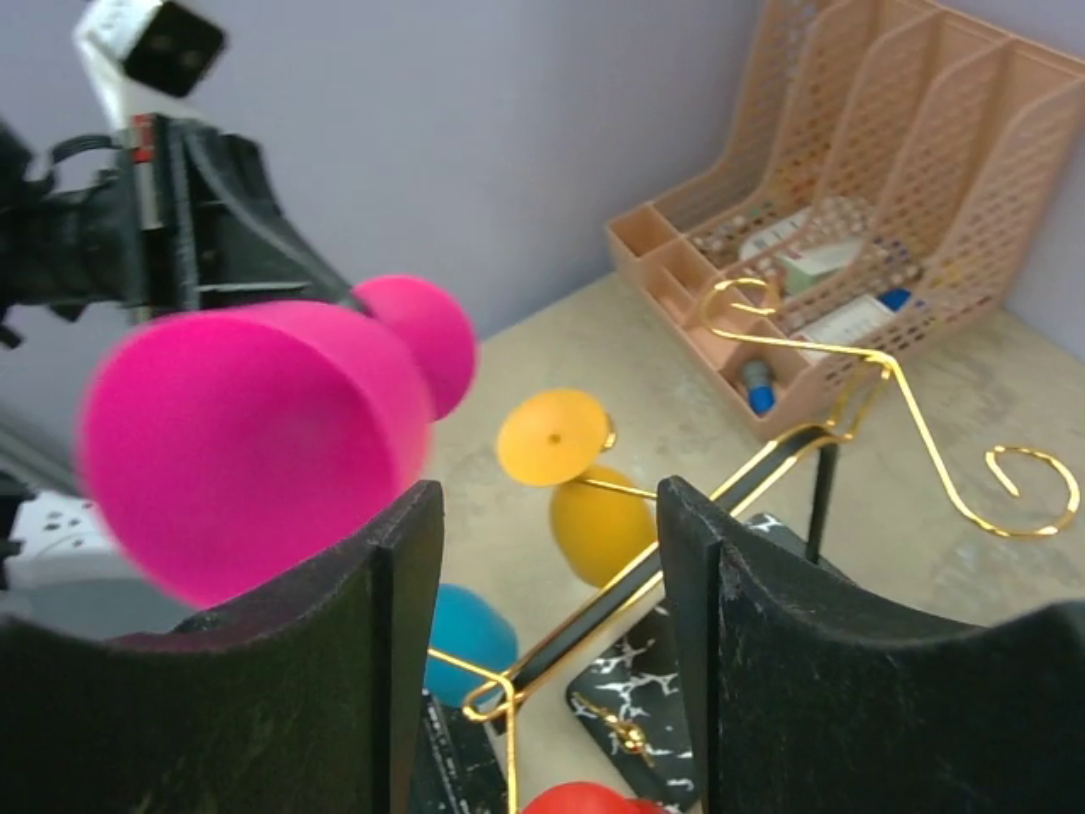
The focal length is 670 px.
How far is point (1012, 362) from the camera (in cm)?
69.7
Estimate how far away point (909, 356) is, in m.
0.72
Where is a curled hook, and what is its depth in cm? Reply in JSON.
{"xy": [887, 363], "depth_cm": 40.4}
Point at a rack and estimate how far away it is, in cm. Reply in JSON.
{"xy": [918, 126], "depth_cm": 60.4}
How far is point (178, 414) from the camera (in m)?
0.17
